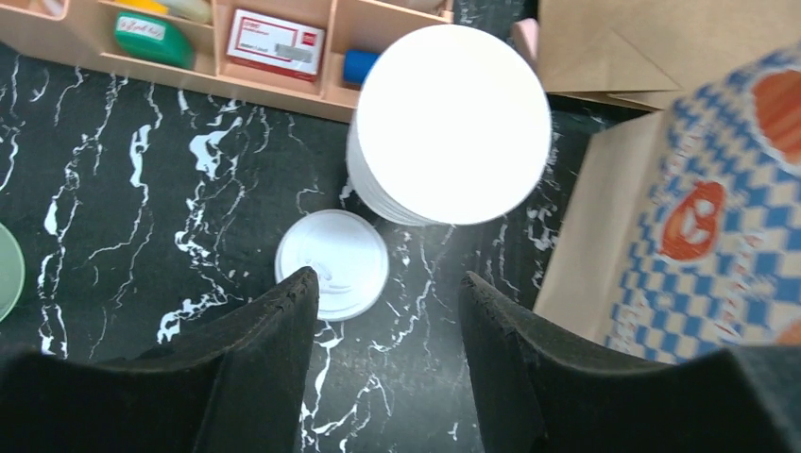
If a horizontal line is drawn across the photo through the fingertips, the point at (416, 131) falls above it.
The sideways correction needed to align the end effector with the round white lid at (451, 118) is 29 mm to the right.
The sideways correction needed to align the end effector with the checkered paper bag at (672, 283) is 170 mm to the right.
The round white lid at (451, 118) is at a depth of 182 mm.
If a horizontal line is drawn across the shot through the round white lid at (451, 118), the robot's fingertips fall below it.
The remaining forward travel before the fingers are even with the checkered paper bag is 49 mm.
